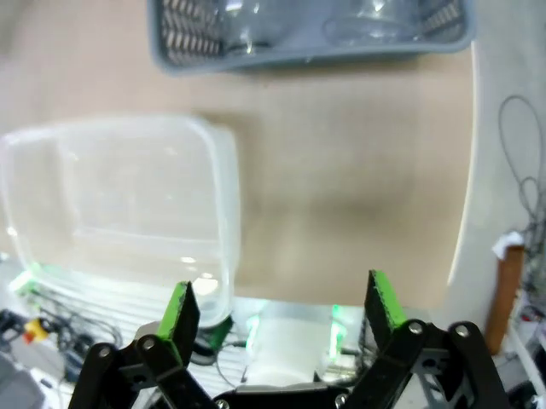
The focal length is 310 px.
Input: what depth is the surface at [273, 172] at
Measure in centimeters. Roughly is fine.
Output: 33 cm from the camera.
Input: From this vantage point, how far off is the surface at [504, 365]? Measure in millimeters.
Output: Roughly 1287 mm.
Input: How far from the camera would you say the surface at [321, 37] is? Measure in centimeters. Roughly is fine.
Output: It's roughly 27 cm from the lens.
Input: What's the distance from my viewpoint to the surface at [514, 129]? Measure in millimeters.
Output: About 847 mm from the camera.
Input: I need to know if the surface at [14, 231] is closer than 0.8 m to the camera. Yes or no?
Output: Yes.
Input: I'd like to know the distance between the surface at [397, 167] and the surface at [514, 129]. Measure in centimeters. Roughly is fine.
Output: Straight line: 95 cm.
